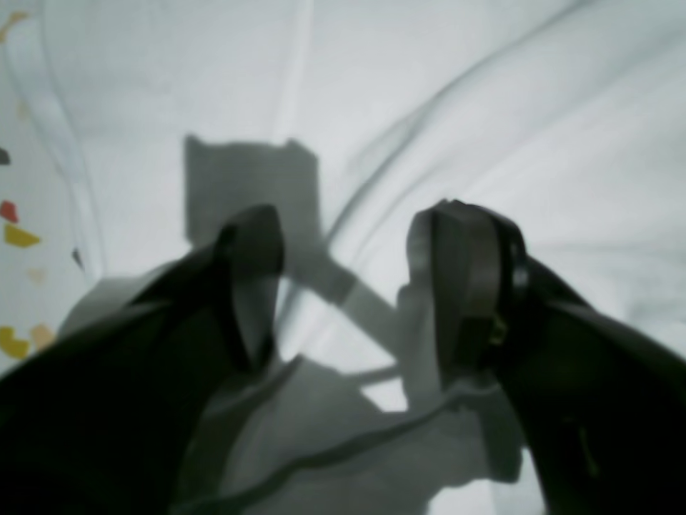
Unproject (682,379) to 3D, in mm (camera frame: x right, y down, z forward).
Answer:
(47, 17, 51)

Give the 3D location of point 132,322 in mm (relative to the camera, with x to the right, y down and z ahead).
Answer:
(-35, 11, 67)

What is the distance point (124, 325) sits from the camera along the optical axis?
6.6cm

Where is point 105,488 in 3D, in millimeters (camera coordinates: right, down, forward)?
(-37, 36, 61)

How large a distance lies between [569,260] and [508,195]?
0.024m

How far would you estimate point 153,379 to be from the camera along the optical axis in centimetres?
7.0

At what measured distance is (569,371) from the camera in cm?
6.6

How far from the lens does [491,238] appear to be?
0.076 metres

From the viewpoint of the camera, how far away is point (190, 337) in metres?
0.079

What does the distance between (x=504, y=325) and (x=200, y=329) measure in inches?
2.45

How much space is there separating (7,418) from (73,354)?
12 millimetres

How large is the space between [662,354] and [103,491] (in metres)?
0.087

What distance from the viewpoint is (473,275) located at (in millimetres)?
75

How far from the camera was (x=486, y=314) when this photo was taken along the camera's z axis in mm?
76

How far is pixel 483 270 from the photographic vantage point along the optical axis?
0.075 meters

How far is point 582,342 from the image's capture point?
0.206 ft
